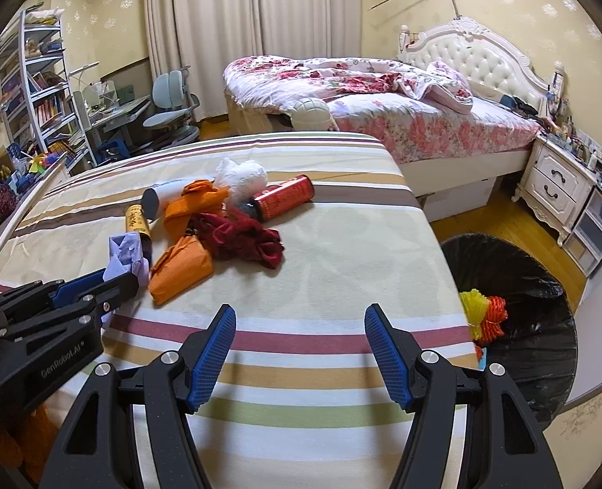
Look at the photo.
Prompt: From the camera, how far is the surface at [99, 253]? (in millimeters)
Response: 187

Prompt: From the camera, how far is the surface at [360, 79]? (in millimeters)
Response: 687

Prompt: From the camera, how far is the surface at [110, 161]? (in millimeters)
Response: 1338

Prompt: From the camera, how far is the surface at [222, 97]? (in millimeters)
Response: 2311

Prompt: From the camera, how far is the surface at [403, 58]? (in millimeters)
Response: 2028

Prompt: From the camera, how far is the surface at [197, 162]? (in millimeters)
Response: 302

